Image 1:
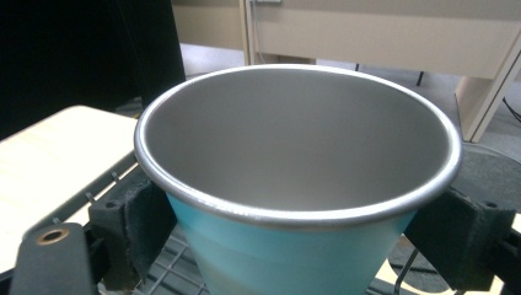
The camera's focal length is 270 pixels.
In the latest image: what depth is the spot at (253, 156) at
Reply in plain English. Maybe 0.13 meters.
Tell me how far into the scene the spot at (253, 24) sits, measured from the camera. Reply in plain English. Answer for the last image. Roughly 1.49 meters.
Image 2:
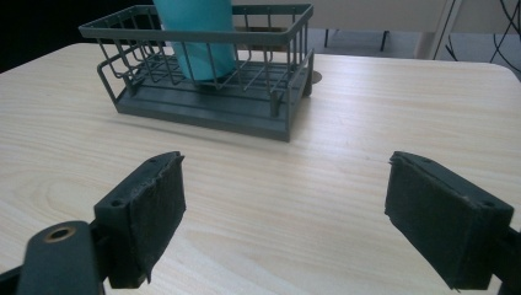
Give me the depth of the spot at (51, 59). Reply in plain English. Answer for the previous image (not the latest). That's 1.00 meters.
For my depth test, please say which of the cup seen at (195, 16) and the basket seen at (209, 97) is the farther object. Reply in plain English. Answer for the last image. Farther: the basket
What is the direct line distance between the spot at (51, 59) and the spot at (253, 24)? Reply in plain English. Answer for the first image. Looks like 0.96 meters.
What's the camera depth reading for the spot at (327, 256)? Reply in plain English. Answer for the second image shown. The camera is 0.18 meters from the spot at (327, 256).
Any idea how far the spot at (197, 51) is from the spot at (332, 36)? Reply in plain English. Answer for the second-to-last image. Roughly 1.64 meters.
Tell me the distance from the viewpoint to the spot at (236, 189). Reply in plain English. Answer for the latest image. The depth is 0.23 meters.
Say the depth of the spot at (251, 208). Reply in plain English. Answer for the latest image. Estimated at 0.21 meters.
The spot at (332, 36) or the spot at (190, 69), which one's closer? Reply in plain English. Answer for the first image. Closer: the spot at (332, 36)
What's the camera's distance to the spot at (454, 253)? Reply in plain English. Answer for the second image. About 0.07 meters from the camera.
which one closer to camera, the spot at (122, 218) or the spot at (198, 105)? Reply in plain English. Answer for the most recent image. The spot at (122, 218) sits closer.
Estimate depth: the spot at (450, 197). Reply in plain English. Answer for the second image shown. 0.07 meters, roughly.
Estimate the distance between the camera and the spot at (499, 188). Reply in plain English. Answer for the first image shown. Depth: 1.11 meters.
